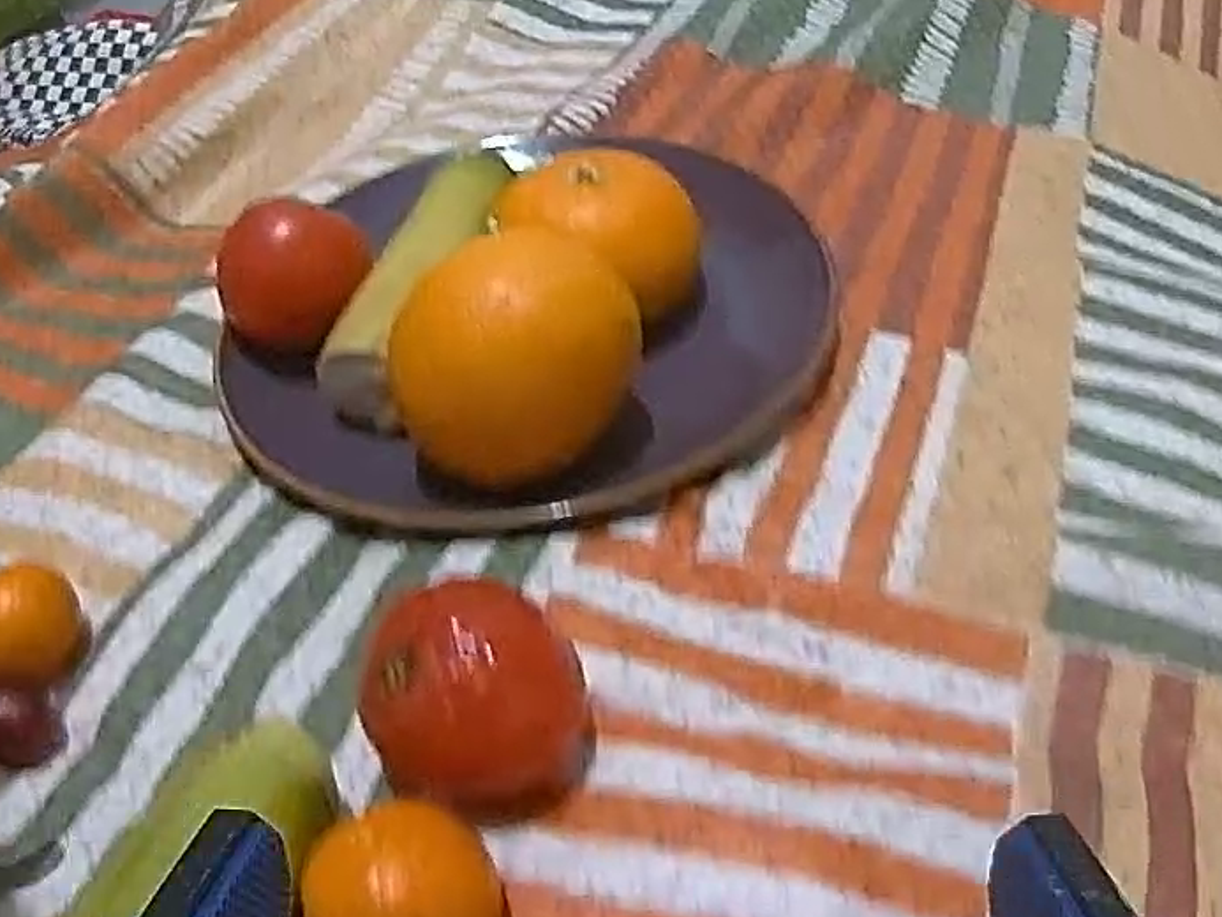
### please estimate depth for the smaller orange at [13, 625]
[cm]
~23.5 cm

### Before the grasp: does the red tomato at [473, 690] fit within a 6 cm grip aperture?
Yes

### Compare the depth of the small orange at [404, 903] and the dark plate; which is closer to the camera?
The small orange

